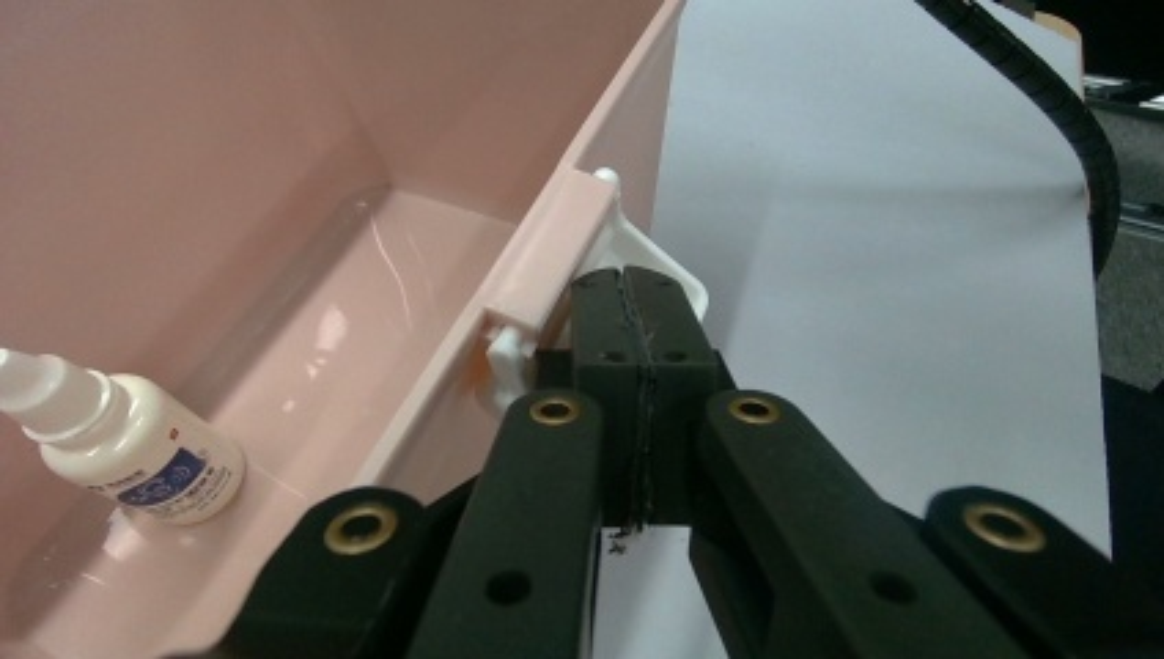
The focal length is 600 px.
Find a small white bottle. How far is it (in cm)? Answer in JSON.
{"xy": [127, 446], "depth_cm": 15.7}
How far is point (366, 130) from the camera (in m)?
0.255
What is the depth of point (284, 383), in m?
0.224
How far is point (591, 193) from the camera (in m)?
0.101
